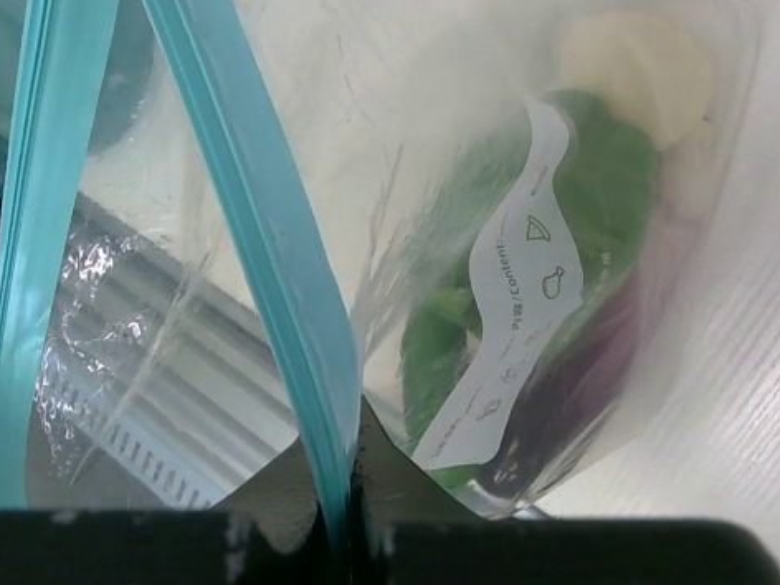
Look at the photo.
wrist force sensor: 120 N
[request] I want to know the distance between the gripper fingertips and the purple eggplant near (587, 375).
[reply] 7.2 inches.
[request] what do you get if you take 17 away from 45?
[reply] 45 minus 17 is 28.
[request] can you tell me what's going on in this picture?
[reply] a gripper is at a clear zip bag with a blue-green seal that holds green, purple and pale yellow items, with a slotted grey-white container off to the left.
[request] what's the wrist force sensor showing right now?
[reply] the wrist force sensor reads 120 N.
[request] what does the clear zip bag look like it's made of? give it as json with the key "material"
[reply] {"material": "plastic"}
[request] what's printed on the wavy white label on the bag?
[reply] small food icons and some text
